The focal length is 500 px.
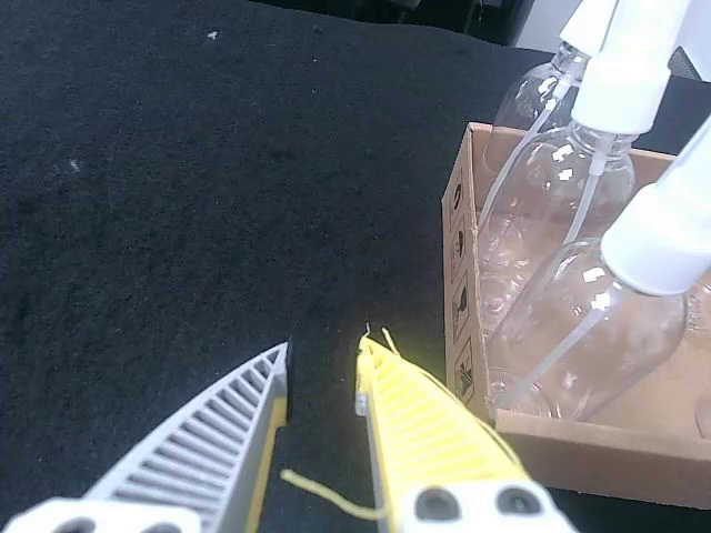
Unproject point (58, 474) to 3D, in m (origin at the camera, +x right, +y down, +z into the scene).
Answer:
(-0.103, 0.077, 0.183)

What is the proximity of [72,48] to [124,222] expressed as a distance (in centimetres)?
17.1

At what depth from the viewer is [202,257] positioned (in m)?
0.251

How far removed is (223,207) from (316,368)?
0.106 meters

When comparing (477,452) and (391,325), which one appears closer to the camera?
(477,452)

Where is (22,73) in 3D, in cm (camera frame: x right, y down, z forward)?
(-20.5, -12.0, 32.4)

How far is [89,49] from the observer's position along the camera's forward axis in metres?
0.348

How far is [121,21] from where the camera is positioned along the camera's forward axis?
37.4 cm

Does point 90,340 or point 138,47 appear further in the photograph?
point 138,47

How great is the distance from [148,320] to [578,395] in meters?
0.176

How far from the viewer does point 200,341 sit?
0.222m

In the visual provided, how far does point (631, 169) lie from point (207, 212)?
0.642 ft

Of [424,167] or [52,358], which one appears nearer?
[52,358]

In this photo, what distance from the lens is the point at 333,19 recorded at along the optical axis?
0.411 meters

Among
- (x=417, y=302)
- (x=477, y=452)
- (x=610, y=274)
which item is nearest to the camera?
(x=477, y=452)

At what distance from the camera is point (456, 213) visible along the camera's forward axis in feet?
0.820

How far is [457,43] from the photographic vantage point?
0.408 metres

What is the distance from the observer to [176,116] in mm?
314

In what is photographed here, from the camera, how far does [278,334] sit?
228 millimetres

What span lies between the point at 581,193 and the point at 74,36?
0.350 meters

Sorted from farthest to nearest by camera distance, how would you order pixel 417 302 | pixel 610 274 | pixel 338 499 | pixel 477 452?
pixel 417 302, pixel 338 499, pixel 610 274, pixel 477 452

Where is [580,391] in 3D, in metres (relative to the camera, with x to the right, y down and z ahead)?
(0.079, 0.043, 0.169)

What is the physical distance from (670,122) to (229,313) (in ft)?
1.134
